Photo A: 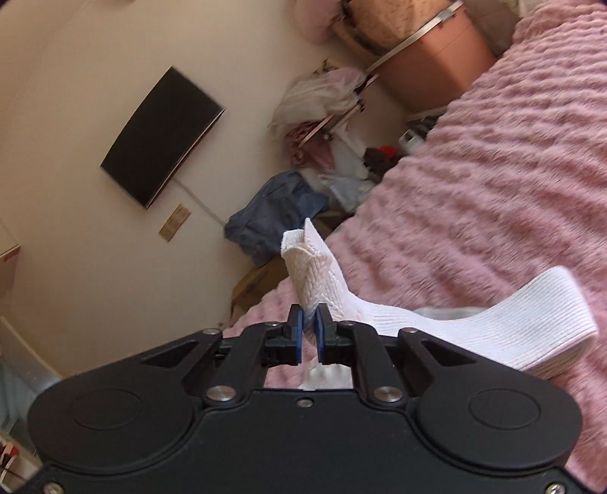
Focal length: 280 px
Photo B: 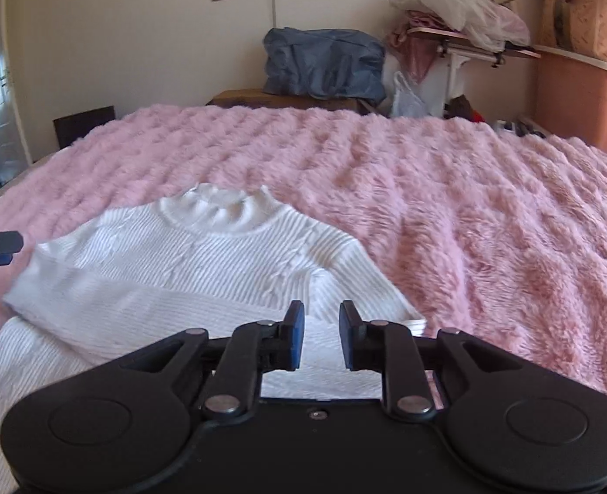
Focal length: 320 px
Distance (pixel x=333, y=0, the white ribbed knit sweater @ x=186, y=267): 4.8 ft
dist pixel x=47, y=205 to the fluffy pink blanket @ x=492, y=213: 2.1 ft
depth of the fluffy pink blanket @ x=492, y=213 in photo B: 1.1 ft
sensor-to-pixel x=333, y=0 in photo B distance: 3.8 ft
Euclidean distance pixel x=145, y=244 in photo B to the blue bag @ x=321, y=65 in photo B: 3.8 ft
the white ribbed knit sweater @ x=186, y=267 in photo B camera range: 0.9 ft
